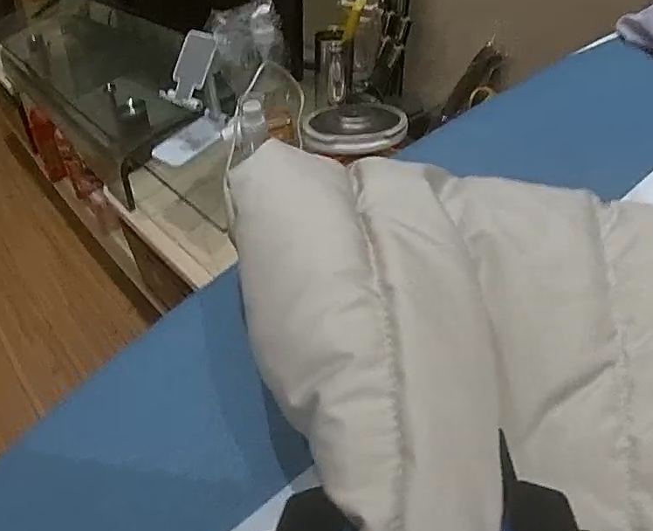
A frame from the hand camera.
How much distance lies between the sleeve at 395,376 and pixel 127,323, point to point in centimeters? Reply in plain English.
They're about 116.2 centimeters apart.
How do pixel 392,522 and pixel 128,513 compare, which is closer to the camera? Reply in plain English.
Pixel 392,522, I think.
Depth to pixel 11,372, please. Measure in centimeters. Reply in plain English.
It's about 109.7 centimeters away.
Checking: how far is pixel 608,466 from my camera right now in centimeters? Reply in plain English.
Estimated at 11.4 centimeters.
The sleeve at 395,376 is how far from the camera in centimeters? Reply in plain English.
I'd estimate 9.9 centimeters.
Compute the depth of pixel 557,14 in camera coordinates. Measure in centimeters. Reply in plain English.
I'd estimate 55.1 centimeters.
